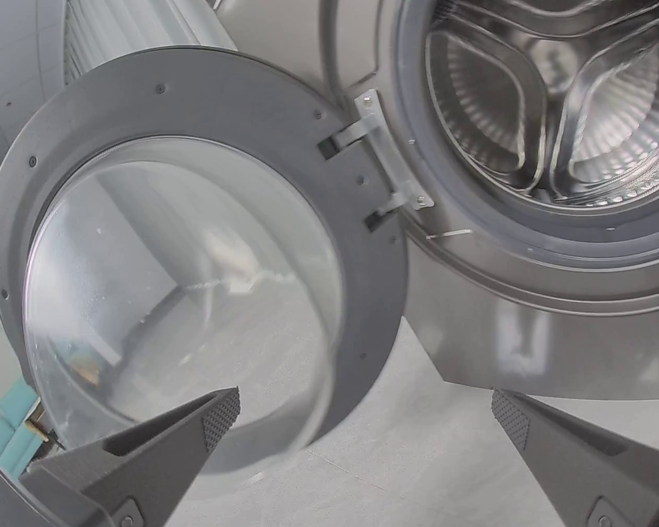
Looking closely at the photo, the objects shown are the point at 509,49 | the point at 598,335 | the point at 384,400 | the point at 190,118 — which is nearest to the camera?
the point at 190,118

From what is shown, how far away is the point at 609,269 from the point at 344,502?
56.0cm

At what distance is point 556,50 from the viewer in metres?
0.249

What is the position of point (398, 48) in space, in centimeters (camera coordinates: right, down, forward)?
(5.3, -17.5, 17.9)

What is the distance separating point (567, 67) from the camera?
0.834 ft

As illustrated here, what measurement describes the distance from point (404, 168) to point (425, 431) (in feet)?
1.552

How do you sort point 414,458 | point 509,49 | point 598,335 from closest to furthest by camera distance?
point 598,335, point 509,49, point 414,458

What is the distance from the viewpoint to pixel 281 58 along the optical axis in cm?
23.8

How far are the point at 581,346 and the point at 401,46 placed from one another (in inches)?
14.91

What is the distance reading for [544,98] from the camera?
30.6 cm

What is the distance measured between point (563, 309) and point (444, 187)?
191 mm

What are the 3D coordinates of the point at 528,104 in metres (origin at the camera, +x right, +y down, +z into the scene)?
(0.319, -0.262, 0.330)

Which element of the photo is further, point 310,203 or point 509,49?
point 509,49

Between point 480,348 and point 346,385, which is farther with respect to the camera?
point 480,348

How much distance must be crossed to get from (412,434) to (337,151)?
0.514 metres

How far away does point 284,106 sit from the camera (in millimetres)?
197

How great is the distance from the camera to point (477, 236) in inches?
10.00

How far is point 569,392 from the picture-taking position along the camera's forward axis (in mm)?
297

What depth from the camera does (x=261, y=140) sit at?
0.203 m

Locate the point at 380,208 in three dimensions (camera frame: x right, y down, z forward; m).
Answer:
(0.045, -0.049, 0.236)

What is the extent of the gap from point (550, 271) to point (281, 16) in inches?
14.52

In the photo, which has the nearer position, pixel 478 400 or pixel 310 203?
pixel 310 203

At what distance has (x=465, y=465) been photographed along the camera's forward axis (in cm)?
35.3
